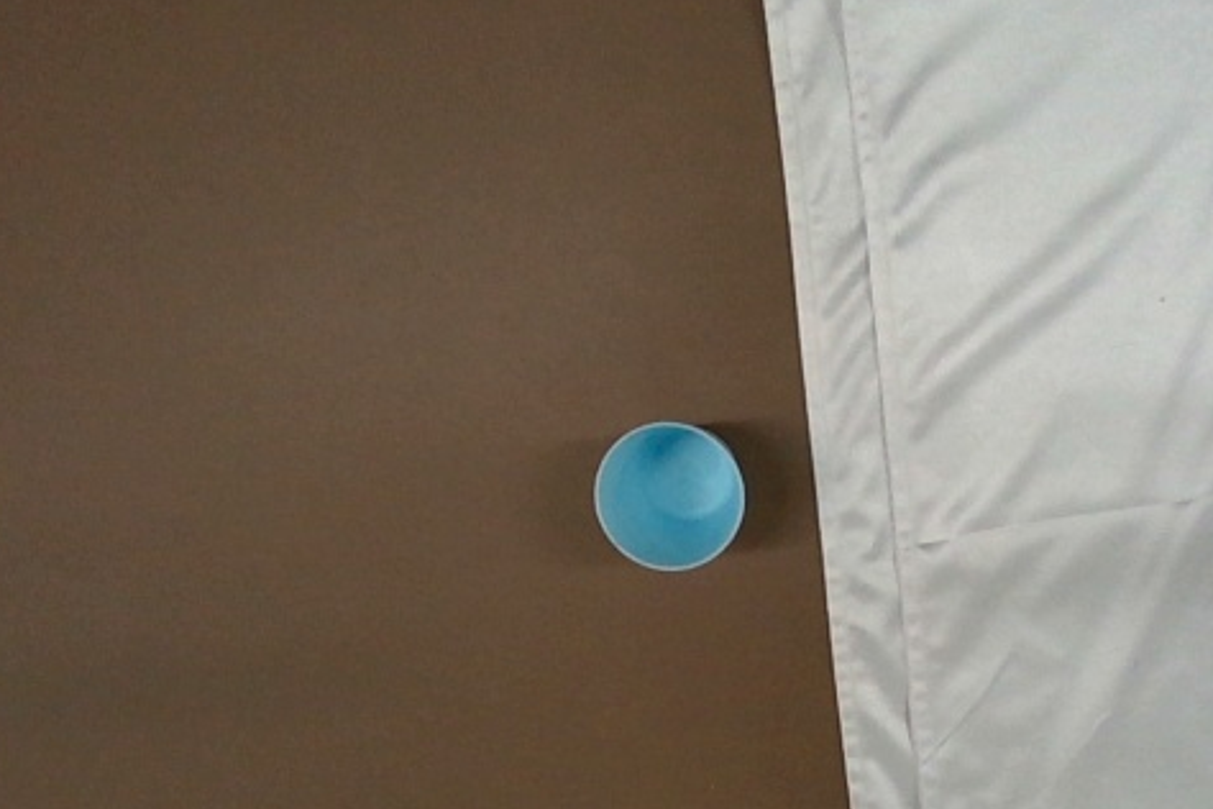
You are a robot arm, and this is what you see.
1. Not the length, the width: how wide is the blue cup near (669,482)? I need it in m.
0.084 m
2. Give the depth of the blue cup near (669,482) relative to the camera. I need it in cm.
58.2 cm
